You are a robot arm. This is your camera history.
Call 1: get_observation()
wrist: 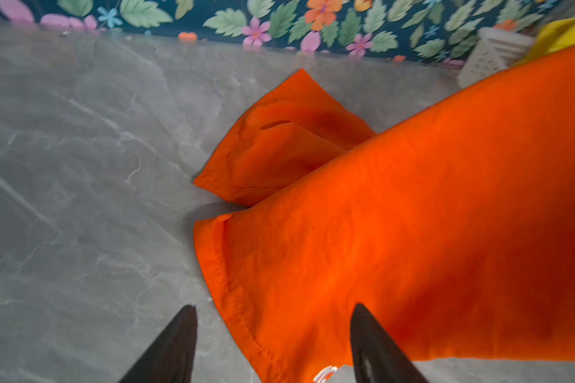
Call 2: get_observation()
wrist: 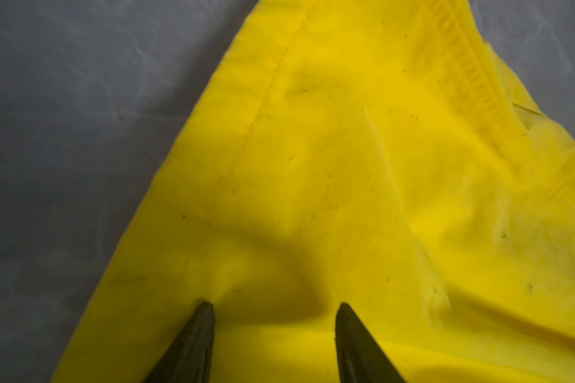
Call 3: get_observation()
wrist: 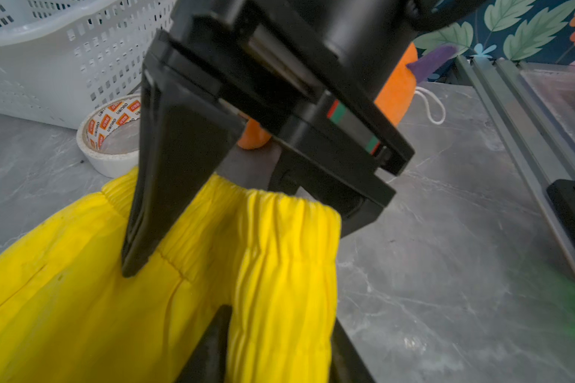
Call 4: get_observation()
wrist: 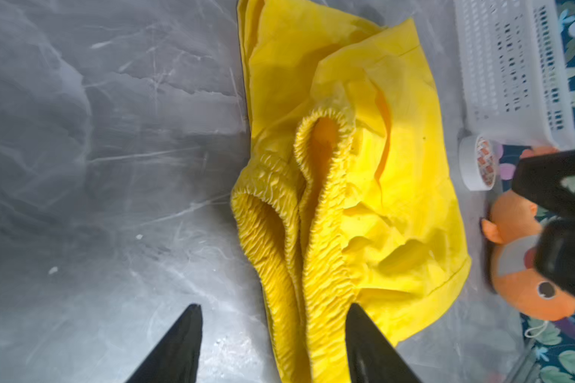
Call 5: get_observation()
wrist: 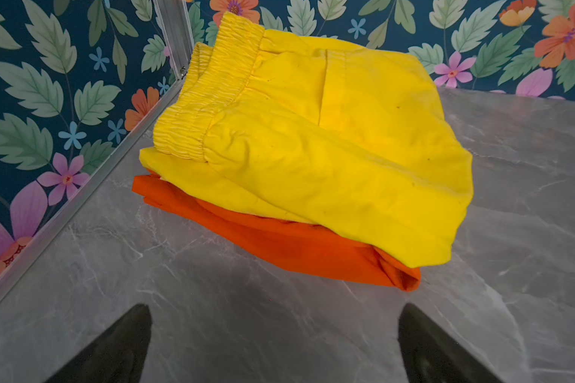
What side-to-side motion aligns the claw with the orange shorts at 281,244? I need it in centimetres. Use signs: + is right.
0.7
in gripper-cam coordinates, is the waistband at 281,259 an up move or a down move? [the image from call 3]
up
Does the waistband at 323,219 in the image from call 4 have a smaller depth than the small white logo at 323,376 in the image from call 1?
Yep
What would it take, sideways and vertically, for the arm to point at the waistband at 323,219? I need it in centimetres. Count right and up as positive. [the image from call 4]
2.9, 0.1
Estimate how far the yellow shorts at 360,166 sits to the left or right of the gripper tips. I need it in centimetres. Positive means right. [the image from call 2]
4.1
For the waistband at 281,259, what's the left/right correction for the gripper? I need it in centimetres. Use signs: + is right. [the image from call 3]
0.2
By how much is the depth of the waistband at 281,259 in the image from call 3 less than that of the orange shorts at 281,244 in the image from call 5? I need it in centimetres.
13.4
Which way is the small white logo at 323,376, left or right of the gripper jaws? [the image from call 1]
right
